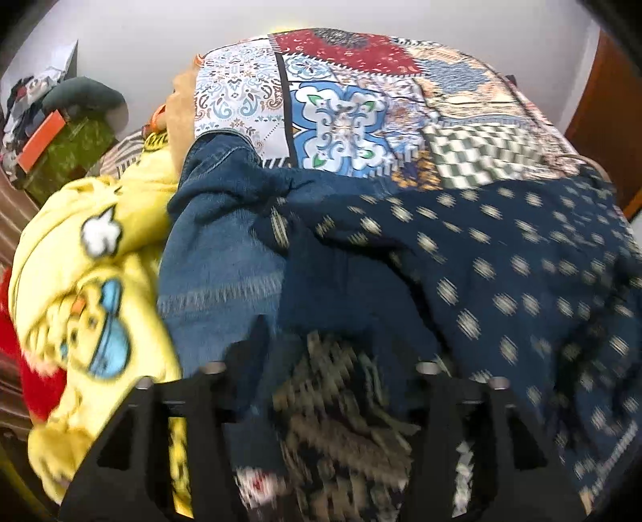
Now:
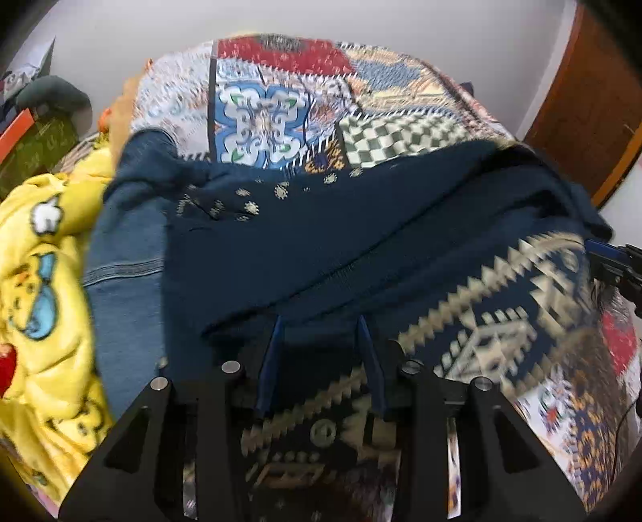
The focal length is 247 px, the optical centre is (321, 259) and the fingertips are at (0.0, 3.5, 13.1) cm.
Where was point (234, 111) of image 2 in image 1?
[313, 112]
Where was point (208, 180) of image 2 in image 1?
[291, 189]
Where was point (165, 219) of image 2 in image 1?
[253, 236]
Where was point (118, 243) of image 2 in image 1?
[199, 264]
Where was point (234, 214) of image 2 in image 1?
[347, 232]
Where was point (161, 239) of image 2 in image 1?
[252, 260]
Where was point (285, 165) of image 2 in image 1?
[370, 173]
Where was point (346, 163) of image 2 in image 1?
[439, 177]
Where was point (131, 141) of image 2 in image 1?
[198, 144]
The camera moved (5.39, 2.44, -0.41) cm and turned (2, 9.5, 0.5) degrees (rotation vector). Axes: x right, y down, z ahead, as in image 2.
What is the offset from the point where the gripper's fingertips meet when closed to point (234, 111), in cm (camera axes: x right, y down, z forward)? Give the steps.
In image 1: (313, 112)
Lens distortion: too large to triangulate
Estimated depth ≈ 24.2 cm
Right of the camera ≈ -10.4 cm
Down from the camera ≈ -17.6 cm
From the fingertips = (right, down, depth) - fingertips = (-10.4, -17.6, 24.2) - (0.0, 3.5, 13.1) = (-10.4, -21.1, 11.1) cm
Between the fingers? no
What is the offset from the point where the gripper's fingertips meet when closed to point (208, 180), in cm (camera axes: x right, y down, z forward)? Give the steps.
In image 1: (291, 189)
Lens distortion: too large to triangulate
Estimated depth ≈ 23.7 cm
Right of the camera ≈ -12.2 cm
Down from the camera ≈ -8.5 cm
From the fingertips = (right, down, depth) - fingertips = (-12.2, -8.5, 23.7) - (0.0, 3.5, 13.1) = (-12.2, -12.0, 10.6) cm
Between the fingers? no
